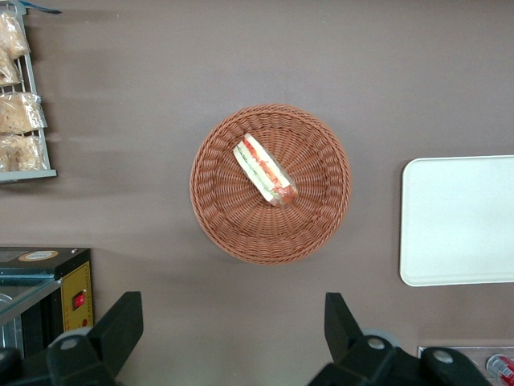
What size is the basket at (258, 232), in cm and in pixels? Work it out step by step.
Actual size ≈ 29.1 cm
Edges: (270, 104), (270, 264)
Size in the image = 264 - 104 = 160 px
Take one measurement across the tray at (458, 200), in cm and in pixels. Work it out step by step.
Actual size ≈ 26.2 cm
Edges: (456, 158), (456, 283)
Size in the image = 283 - 158 = 125 px
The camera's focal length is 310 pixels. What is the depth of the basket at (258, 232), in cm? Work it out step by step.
Depth = focal length × actual size / size in the image = 310 × 29.1 / 160 = 56.4 cm
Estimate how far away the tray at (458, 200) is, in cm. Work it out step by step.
Depth = focal length × actual size / size in the image = 310 × 26.2 / 125 = 65.0 cm
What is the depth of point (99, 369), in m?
0.086
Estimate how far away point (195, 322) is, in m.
0.654
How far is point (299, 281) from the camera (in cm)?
64.7
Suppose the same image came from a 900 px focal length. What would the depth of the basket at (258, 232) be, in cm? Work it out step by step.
Depth = focal length × actual size / size in the image = 900 × 29.1 / 160 = 163.7 cm
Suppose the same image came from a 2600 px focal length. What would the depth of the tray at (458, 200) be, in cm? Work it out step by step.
Depth = focal length × actual size / size in the image = 2600 × 26.2 / 125 = 545.0 cm
